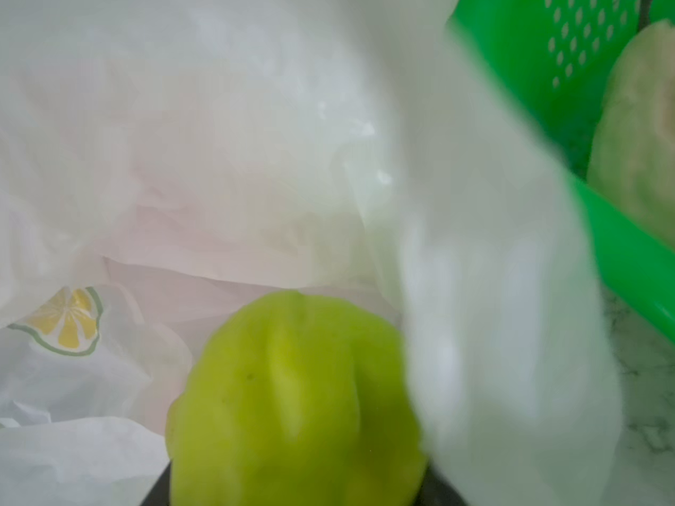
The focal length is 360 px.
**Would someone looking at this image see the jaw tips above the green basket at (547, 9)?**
No.

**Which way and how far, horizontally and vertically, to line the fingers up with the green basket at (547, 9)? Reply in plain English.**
102 mm to the right and 105 mm up, then it's aligned.

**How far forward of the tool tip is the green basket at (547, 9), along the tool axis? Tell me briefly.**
Around 108 mm to go.

